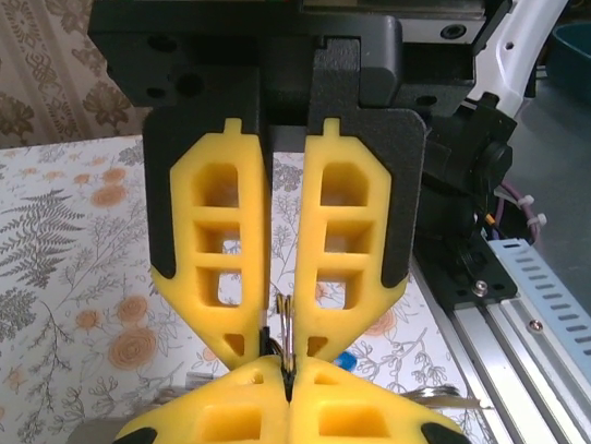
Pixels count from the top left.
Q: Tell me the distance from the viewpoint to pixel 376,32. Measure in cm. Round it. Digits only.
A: 9
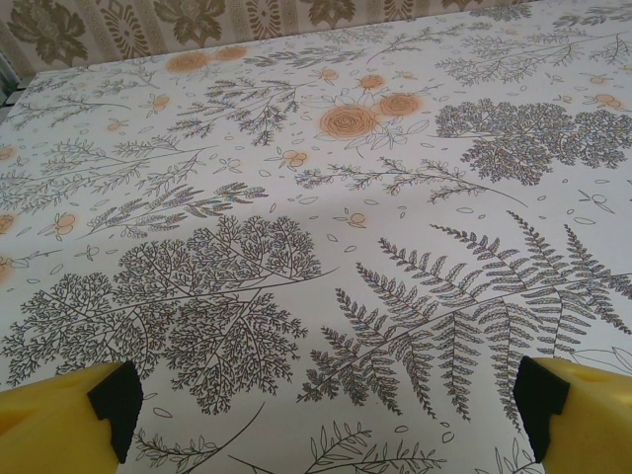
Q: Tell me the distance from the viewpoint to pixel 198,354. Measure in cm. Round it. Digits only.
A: 17
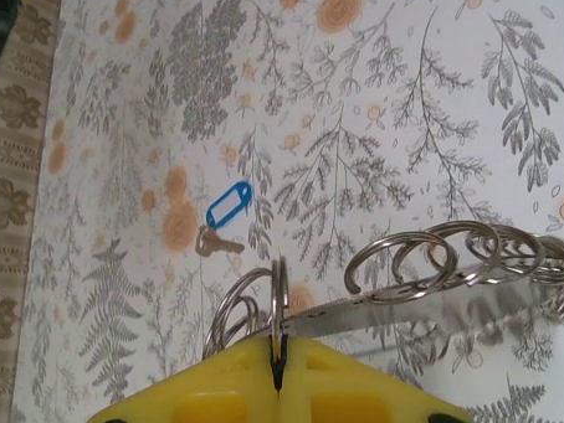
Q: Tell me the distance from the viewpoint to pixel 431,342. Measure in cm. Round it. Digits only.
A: 27
